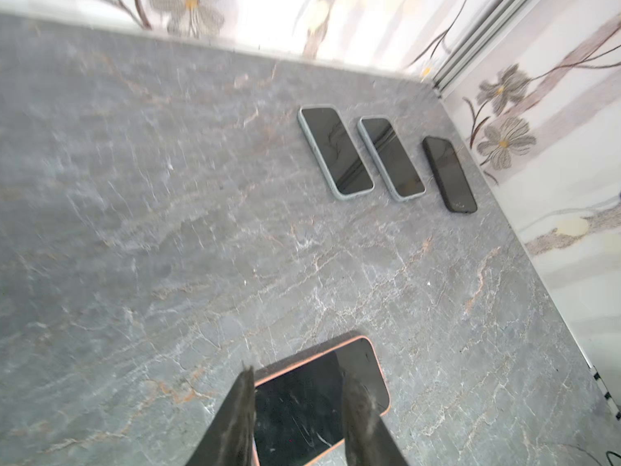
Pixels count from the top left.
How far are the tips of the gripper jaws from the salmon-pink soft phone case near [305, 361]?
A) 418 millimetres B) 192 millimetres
B

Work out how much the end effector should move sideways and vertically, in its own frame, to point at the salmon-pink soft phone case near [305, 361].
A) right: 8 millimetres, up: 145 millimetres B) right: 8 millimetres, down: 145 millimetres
B

